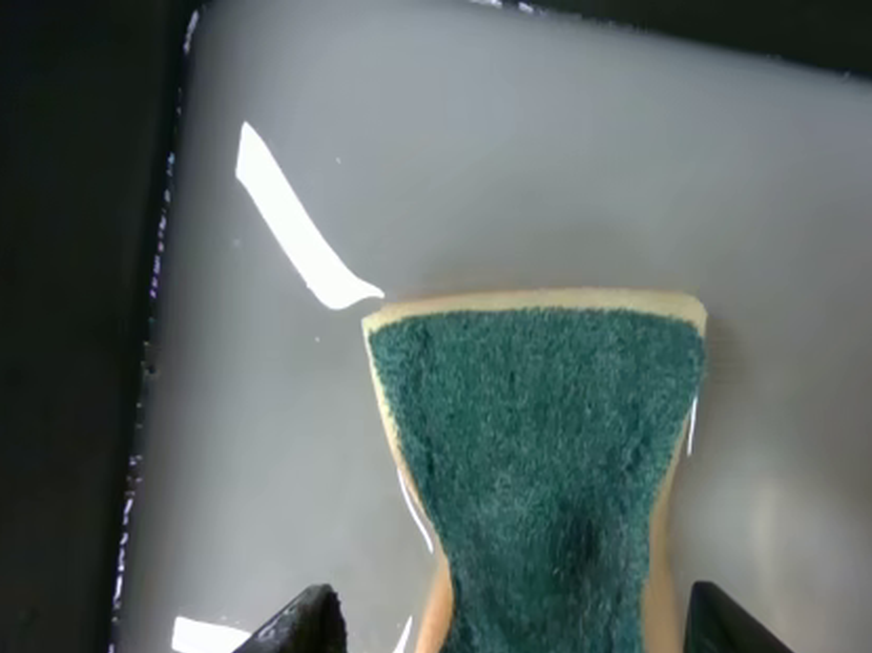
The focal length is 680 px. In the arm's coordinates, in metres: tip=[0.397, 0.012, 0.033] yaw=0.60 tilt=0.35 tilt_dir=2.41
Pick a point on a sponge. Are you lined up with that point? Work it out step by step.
Sponge: at (536, 381)
Spot straight below the gripper: (514, 592)
Gap right in the image ≈ 0.003 m
Gap up in the image ≈ 0.032 m
Image right, in the arm's axes = (cos(yaw), sin(yaw)) = (cos(0.60), sin(0.60)) = (0.825, 0.565)
Image up, in the arm's axes = (-sin(yaw), cos(yaw)) = (-0.565, 0.825)
Move = gap right × image right + gap up × image up = 0.003 × (0.825, 0.565) + 0.032 × (-0.565, 0.825) = (-0.016, 0.028) m
Target = tip + move = (0.397, 0.012) + (-0.016, 0.028) = (0.381, 0.040) m
Length of the move = √((-0.016)² + 0.028²) = 0.032 m
Lined up (within 0.02 m)? 0.032 ≥ 0.02, so no
